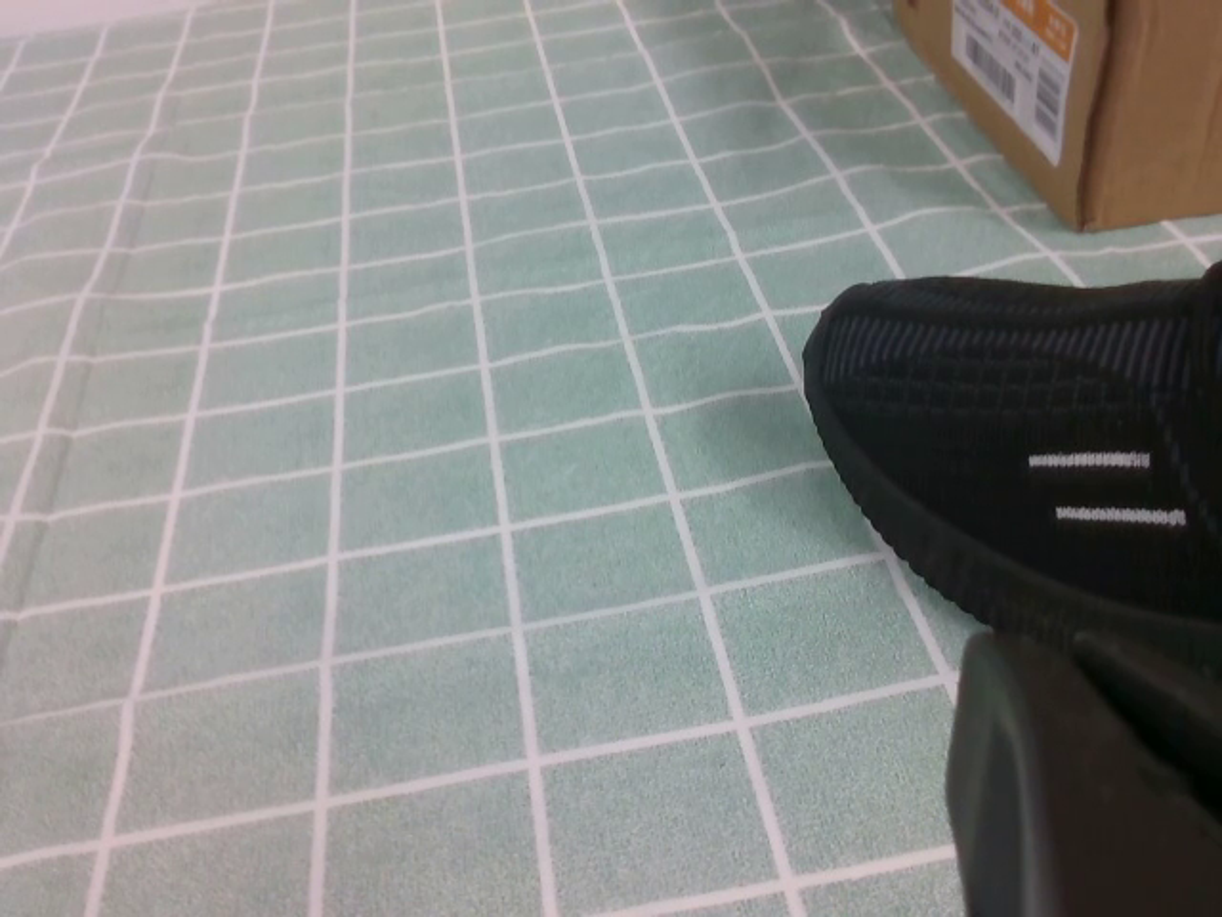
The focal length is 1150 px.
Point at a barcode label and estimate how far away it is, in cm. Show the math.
Position in the image: (1051, 86)
Edges: (1046, 132), (1051, 73)
Size in the image = √((1051 − 1046)² + (132 − 73)²) = 59 px
Physical size ≈ 1.9 cm
Distance from the camera = focal length × physical size ÷ size in the image = 1150 × 1.9 ÷ 59 = 37.0 cm
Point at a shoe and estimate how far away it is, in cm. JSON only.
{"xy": [1020, 430], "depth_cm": 25.8}
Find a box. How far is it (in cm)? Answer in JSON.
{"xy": [1096, 94], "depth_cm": 36.5}
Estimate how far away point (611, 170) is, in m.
0.468
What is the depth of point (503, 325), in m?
0.390
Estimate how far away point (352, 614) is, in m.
0.297
